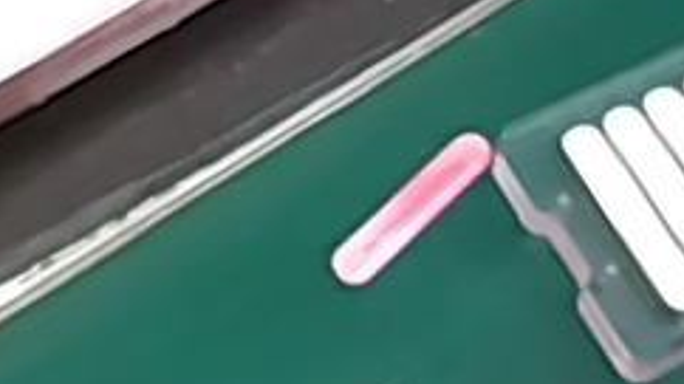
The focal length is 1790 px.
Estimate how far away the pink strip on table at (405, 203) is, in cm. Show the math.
Opposite edges: (337, 279), (487, 137)
Actual span ~ 5.0 cm
Apparent span = sqrt((487 - 337)**2 + (279 - 137)**2) = 207 px
Depth = focal length * actual span / apparent span = 1790 * 5.0 / 207 = 43.2 cm
